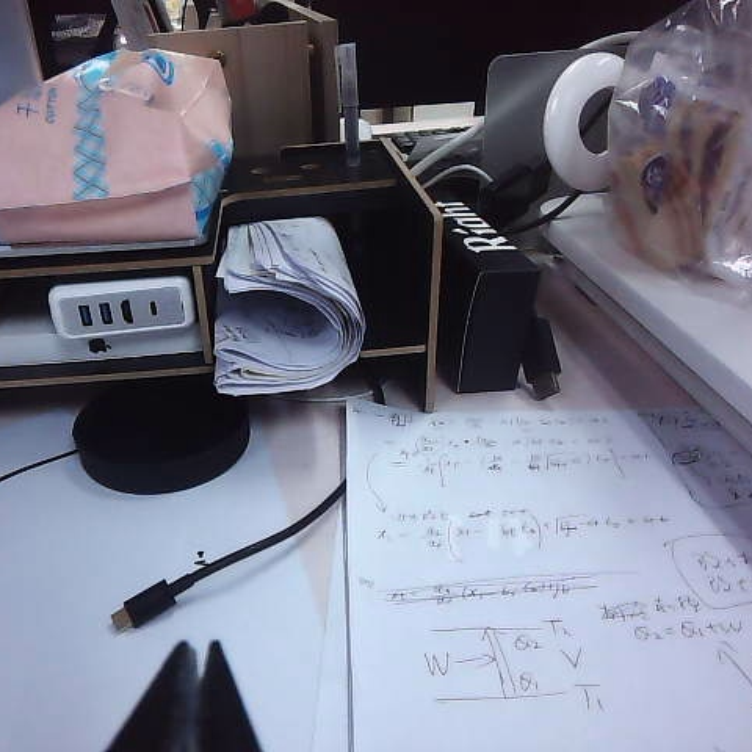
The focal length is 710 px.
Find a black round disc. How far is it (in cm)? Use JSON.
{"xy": [160, 442], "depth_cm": 38.4}
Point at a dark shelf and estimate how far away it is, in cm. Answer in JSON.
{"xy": [411, 267], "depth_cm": 43.6}
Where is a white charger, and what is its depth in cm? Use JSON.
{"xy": [121, 309], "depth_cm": 39.0}
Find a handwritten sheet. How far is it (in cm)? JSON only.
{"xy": [545, 580], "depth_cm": 30.5}
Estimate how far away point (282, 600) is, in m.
0.305
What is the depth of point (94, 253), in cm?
37.7
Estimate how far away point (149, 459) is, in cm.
37.0
